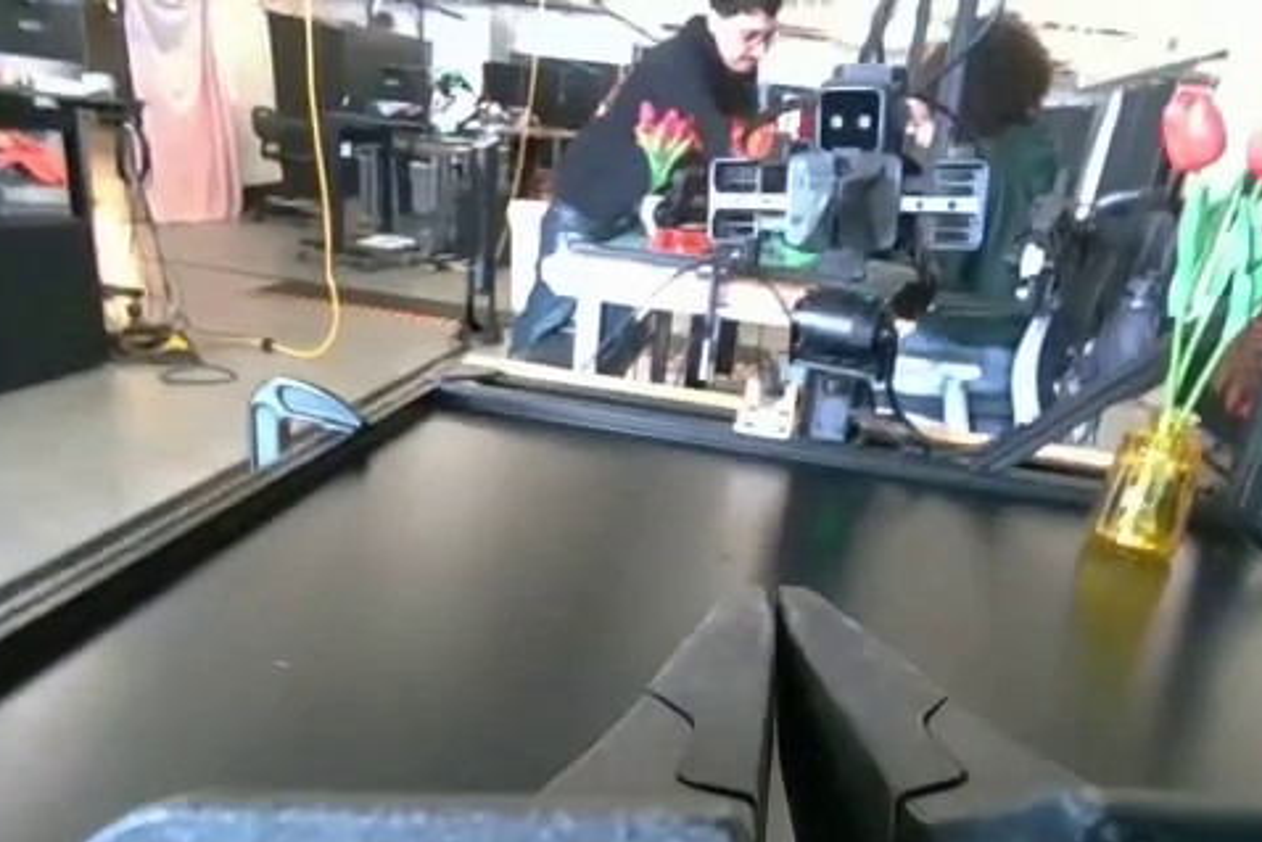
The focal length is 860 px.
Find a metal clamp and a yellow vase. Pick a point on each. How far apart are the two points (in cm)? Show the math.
Metal clamp: pixel (286, 405), depth ≈ 66.1 cm
Yellow vase: pixel (1144, 510), depth ≈ 63.5 cm
Difference across the image ≈ 65.7 cm
Depth difference = 66.1 - 63.5 = 2.6 cm
Total distance = √(difference across the image² + depth difference²) = √(65.7² + 2.6²) = 65.8 cm
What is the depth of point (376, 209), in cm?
525.0
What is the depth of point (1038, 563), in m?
0.61
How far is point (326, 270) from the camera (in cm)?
503.7
